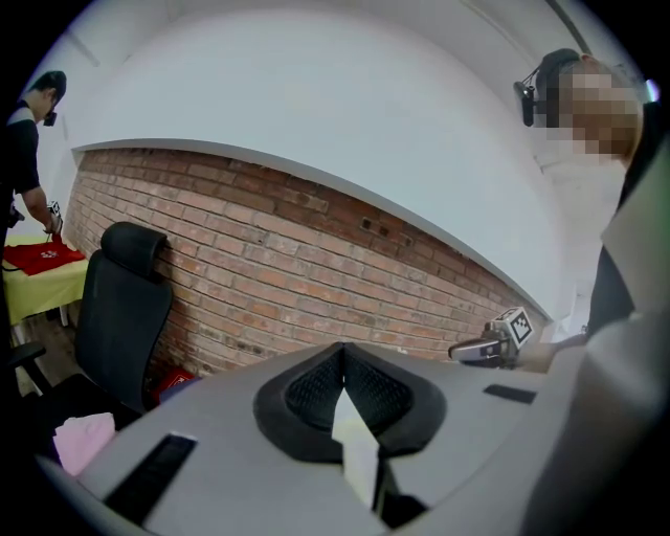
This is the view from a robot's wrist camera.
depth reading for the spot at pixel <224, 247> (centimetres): 48.4
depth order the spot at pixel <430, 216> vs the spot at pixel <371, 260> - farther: spot at pixel <371, 260>
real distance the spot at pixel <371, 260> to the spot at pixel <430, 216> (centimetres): 26.4
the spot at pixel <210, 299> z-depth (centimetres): 48.1
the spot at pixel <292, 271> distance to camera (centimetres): 53.8
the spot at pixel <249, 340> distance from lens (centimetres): 51.8
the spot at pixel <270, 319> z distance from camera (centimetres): 53.1
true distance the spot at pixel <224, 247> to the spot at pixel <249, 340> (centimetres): 35.8
